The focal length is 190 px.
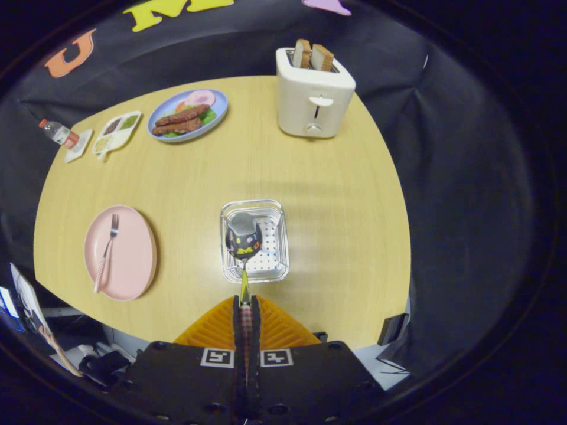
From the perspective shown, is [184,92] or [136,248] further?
[184,92]

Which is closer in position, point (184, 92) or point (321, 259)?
point (321, 259)

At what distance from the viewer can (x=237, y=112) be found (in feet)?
1.250

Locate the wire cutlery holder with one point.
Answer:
(273, 245)

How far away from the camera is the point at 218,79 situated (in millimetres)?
416

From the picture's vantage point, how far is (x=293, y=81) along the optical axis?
0.218m

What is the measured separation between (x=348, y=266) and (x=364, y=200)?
14.3 centimetres

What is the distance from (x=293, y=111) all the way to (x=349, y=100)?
10.5 centimetres

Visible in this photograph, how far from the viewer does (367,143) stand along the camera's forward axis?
0.381 m

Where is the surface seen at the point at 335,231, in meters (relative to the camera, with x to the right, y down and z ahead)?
(0.093, 0.037, 0.327)

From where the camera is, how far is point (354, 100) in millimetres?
418

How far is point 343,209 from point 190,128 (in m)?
0.353

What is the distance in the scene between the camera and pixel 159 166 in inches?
13.16

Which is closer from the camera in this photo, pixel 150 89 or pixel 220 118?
pixel 220 118

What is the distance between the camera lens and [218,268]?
11.73 inches

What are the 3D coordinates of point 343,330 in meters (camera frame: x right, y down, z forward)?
(0.123, 0.244, 0.272)

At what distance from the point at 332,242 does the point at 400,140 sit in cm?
73.9

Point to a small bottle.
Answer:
(59, 133)

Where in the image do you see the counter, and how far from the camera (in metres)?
(223, 171), 0.342 metres

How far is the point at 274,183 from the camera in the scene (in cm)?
34.3
